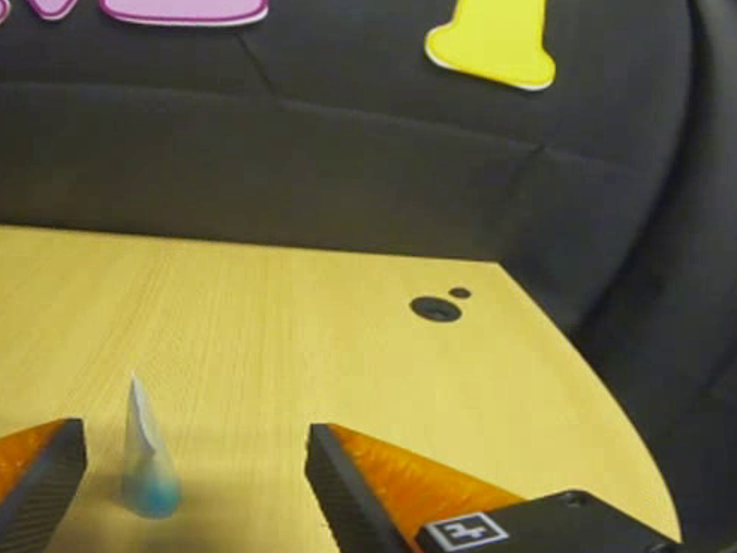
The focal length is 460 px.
[request] Work out how far the spot at pixel (505,110) is from the camera's viewpoint. [millimeters] Digits only.
[reply] 500
[request] The spot at pixel (240,62) — depth (millimeters)? Digits only.
[reply] 404
[request] Give me the direct distance from the spot at pixel (373,507) to the spot at pixel (504,460). [millimeters] Digits only.
[reply] 250
[request] Tell me how far into the scene the spot at pixel (373,507) sits, measured from the camera. [millimeters] Digits only.
[reply] 98
